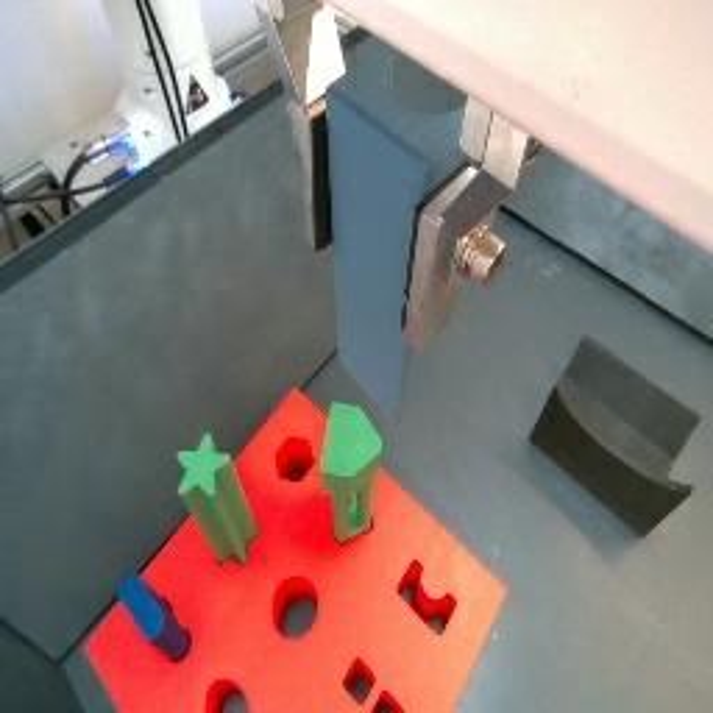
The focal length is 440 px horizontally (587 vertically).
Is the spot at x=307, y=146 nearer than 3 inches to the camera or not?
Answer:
no
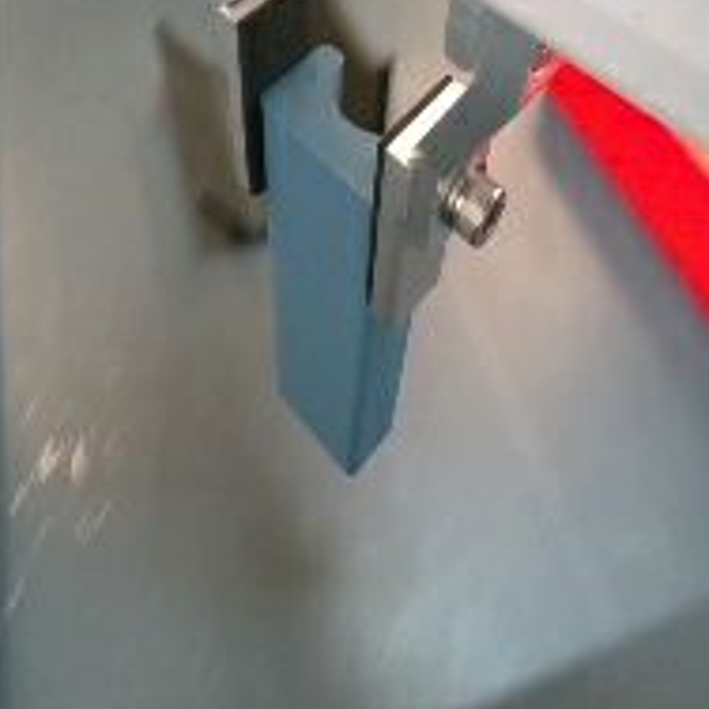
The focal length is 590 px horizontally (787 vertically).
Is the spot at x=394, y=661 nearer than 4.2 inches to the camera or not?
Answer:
no
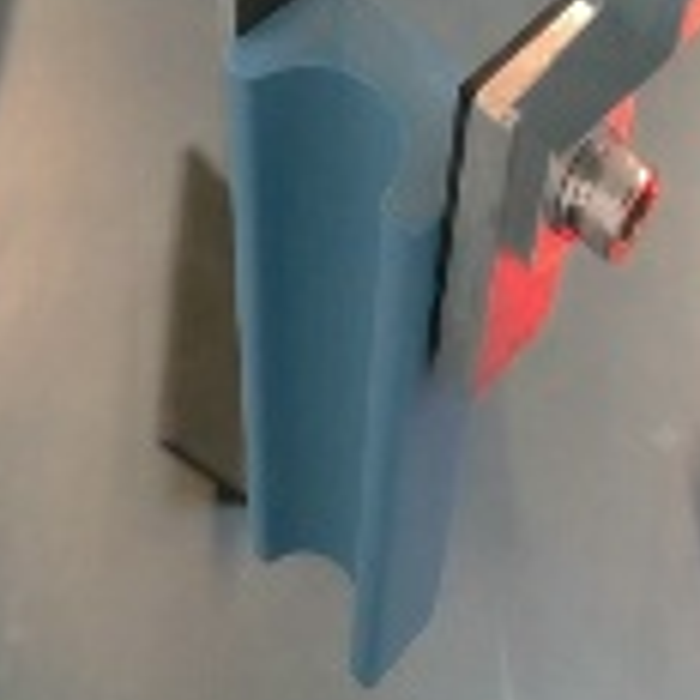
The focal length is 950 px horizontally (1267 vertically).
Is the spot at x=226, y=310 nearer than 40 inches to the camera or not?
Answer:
yes
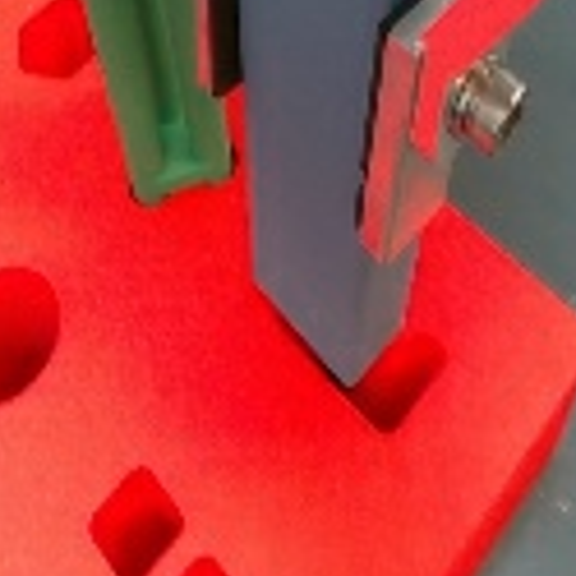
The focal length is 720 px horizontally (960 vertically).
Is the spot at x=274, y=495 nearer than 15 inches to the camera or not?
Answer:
yes
